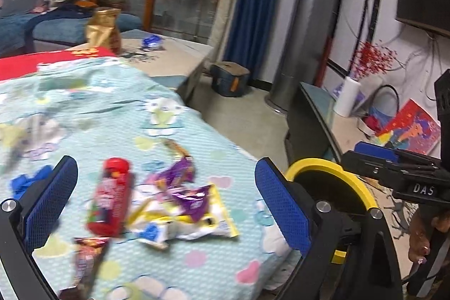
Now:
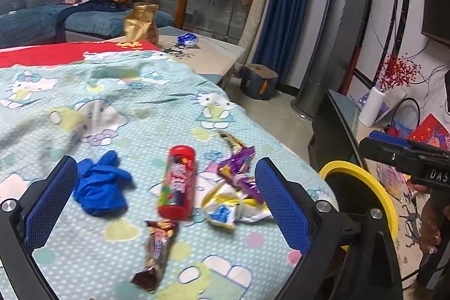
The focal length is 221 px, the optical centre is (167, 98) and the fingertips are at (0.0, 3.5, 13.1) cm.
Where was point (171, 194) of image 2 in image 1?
[97, 211]
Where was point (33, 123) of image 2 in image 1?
out of view
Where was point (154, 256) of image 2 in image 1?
[78, 274]
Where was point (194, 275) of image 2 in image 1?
[124, 295]
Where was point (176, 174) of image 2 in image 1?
[104, 190]
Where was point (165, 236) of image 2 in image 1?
[91, 254]
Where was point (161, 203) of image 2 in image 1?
[89, 220]
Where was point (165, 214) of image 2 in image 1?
[94, 231]
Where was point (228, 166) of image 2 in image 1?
[165, 178]
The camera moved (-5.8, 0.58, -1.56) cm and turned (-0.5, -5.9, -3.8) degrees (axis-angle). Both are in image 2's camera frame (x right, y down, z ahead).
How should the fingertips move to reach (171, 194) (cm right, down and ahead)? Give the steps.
Match in image 1: (97, 211)
Lens distortion: too large to triangulate
Depth by eye ≈ 20.4 cm
Right of the camera ≈ 0.5 cm
Down from the camera ≈ 9.5 cm
Offset = (right, down, depth) - fingertips = (0.5, 9.5, 20.4) - (0.0, 3.5, 13.1) = (0.5, 6.0, 7.3) cm
Between the fingers? no
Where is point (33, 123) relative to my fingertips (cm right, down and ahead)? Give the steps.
Match in image 1: out of view, so can't triangulate
Depth by eye ≈ 25.9 cm
Right of the camera ≈ -18.1 cm
Down from the camera ≈ 3.4 cm
Offset = (right, down, depth) - fingertips = (-18.1, 3.4, 25.9) - (0.0, 3.5, 13.1) = (-18.1, -0.1, 12.8) cm
Between the fingers? no
